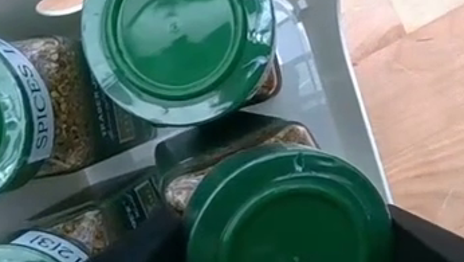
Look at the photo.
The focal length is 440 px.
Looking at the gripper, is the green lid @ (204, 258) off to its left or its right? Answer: Left
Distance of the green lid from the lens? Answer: 8.7 centimeters
